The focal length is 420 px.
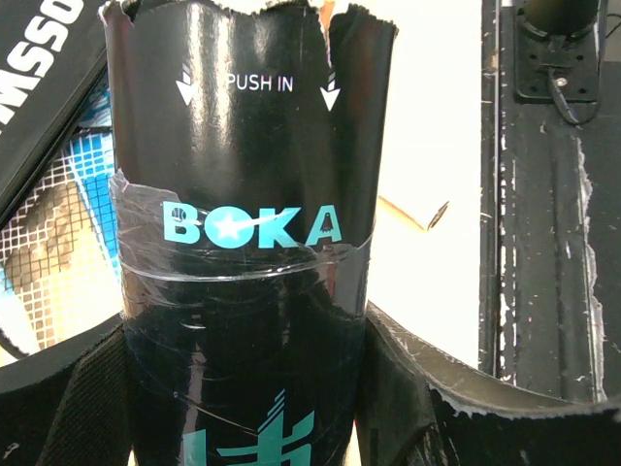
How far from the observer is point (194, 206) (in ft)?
0.250

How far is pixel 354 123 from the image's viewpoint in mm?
83

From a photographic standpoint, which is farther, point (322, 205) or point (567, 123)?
point (567, 123)

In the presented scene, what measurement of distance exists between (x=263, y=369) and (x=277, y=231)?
29 mm

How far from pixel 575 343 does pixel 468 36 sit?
0.320m

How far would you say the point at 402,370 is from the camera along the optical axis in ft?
0.286

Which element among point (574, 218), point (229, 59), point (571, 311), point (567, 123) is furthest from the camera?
point (567, 123)

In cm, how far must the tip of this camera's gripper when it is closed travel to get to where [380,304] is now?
21.0

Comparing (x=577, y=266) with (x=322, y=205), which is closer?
(x=322, y=205)

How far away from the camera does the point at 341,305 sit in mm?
93

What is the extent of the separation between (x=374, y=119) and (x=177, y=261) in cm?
4.9

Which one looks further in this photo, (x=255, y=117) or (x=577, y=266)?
(x=577, y=266)

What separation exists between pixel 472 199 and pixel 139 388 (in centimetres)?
34.5

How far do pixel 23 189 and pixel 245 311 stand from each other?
0.374 metres

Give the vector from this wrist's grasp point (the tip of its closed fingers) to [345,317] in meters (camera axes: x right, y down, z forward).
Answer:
(0.026, -0.007, -0.052)

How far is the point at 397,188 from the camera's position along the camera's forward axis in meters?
0.376

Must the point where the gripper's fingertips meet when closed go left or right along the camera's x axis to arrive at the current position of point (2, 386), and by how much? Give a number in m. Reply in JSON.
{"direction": "left", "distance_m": 0.034}

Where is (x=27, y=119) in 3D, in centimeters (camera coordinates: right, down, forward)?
(-27.4, -10.9, 38.3)

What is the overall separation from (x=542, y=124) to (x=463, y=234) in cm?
13.4

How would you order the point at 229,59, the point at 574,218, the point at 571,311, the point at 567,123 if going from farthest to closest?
the point at 567,123, the point at 574,218, the point at 571,311, the point at 229,59

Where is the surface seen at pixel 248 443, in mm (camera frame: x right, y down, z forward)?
(-13, 46, 89)

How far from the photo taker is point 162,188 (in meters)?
0.077

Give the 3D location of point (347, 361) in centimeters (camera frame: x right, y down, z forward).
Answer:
(0.8, 2.9, 9.3)

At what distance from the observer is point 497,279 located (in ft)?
1.119

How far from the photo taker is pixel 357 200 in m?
0.089

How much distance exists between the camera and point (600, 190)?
0.358 meters

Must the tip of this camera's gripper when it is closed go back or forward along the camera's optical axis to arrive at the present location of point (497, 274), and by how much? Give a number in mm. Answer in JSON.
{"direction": "forward", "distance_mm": 196}
